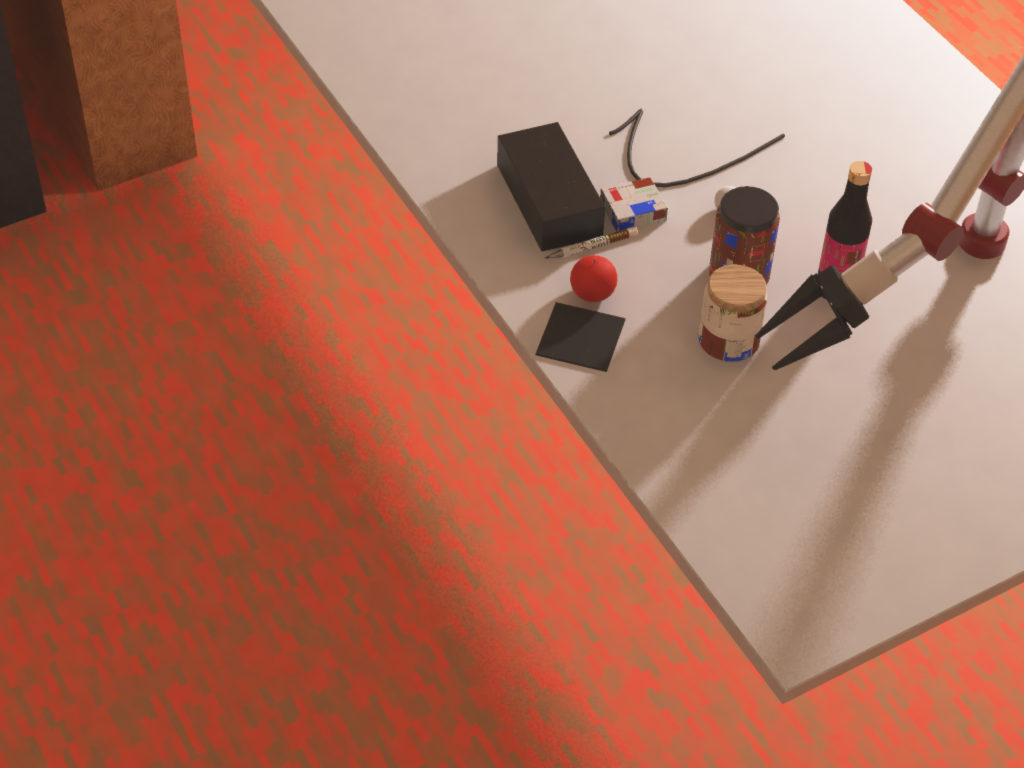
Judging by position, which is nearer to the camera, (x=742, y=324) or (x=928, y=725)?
(x=742, y=324)

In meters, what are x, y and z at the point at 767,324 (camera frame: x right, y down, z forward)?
(0.338, -0.079, 2.596)

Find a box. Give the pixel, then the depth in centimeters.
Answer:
(634, 204), 287.4 centimeters

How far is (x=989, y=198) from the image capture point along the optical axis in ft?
9.129

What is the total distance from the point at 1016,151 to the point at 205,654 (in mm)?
1610

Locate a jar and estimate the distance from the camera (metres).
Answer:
[732,313], 2.638 metres

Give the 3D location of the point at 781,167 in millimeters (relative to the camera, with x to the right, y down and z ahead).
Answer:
(408, -328, 2973)

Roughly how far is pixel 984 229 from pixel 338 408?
1408 mm

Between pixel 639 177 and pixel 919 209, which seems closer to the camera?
pixel 919 209

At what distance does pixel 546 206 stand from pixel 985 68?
1.992 metres

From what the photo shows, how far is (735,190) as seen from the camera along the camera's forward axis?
2737 mm

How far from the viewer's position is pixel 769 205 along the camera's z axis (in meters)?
2.718

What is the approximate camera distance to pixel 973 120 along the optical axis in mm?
3052

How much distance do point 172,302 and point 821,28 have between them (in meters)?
1.460

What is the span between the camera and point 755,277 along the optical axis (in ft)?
8.727

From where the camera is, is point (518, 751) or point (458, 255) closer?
point (458, 255)

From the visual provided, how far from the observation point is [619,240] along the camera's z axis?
9.375 feet

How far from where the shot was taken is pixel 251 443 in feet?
12.155

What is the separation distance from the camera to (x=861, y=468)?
2594mm
